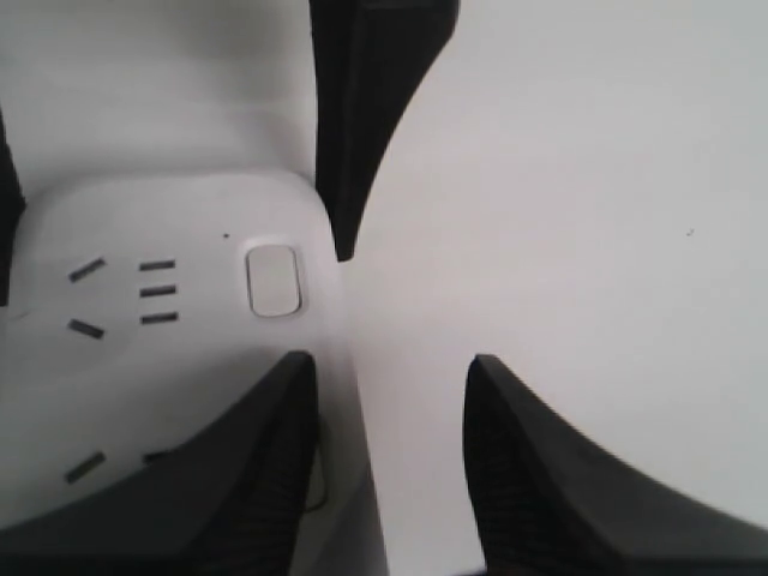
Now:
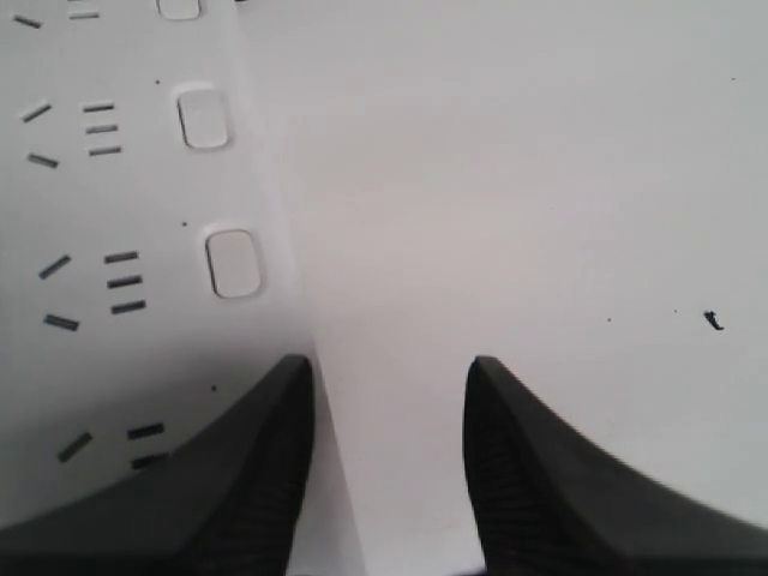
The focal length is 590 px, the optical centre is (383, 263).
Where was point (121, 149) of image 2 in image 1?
hidden
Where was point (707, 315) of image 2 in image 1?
out of view
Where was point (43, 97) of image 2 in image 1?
[96, 442]
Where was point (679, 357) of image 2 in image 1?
out of view
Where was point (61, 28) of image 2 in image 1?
[130, 332]
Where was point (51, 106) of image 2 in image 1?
[104, 455]
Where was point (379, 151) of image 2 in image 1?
hidden
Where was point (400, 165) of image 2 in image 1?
hidden
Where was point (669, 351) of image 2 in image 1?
out of view
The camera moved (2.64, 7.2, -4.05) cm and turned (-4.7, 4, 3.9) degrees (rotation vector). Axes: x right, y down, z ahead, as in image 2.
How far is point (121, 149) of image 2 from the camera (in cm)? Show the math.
In image 1: hidden, so can't triangulate
Depth ≈ 15.5 cm
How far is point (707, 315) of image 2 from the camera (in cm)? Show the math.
In image 1: out of view, so can't triangulate
Depth ≈ 21.0 cm
